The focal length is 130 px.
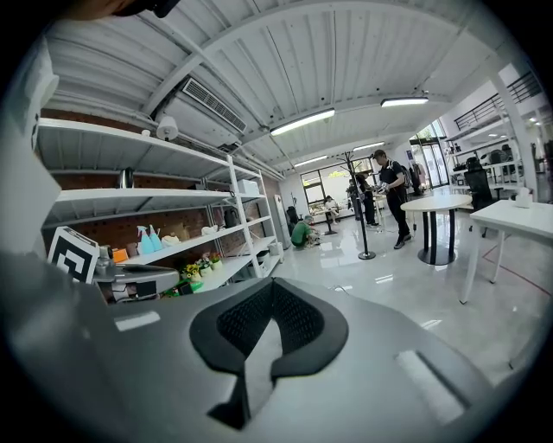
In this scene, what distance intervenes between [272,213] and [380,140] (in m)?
4.648

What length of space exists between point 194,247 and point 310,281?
63.73 inches

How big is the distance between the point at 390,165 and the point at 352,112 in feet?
5.403

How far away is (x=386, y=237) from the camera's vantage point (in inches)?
87.56

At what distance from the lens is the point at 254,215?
10.770 ft

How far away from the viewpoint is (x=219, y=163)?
4.552ft

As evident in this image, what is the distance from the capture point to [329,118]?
7.905ft

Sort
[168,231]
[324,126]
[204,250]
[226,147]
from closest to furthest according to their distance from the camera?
[168,231], [204,250], [226,147], [324,126]

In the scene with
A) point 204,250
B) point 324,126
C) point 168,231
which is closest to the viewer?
point 168,231

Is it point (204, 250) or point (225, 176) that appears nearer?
point (204, 250)

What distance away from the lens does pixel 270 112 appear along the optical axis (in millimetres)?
1966

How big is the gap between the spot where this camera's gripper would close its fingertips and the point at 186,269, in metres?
1.339

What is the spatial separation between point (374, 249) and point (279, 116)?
302.7 cm

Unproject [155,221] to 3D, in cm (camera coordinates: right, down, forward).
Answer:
(-131.4, 0.7, 112.0)

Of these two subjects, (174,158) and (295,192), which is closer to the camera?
(174,158)

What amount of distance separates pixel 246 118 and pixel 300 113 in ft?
3.416

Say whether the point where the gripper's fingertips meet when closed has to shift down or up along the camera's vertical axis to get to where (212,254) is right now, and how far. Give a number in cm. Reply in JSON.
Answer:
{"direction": "down", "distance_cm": 32.9}

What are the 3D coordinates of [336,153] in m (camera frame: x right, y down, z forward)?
(2.422, -2.726, 4.735)

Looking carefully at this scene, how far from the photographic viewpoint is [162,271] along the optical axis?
0.152m

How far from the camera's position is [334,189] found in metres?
5.133

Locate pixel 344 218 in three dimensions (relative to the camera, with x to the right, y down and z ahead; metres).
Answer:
(3.021, -0.086, 5.505)

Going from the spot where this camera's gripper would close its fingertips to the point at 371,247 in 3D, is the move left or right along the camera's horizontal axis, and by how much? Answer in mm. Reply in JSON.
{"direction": "right", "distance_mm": 1716}

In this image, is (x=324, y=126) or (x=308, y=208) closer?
(x=324, y=126)

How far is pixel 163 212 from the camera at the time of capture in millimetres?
1220

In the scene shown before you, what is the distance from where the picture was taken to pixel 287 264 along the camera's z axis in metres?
2.465

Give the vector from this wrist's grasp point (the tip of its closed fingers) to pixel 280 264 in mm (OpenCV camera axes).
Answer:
(72, 829, 2440)

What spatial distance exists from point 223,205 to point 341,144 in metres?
3.896
